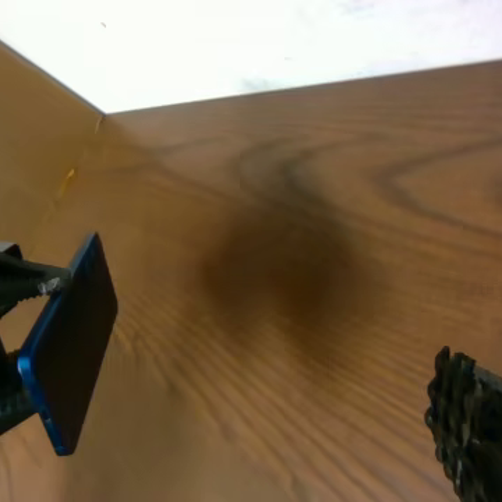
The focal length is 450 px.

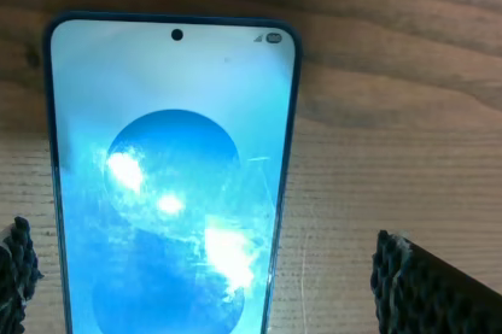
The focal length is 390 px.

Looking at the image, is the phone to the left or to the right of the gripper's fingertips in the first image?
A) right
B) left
B) left
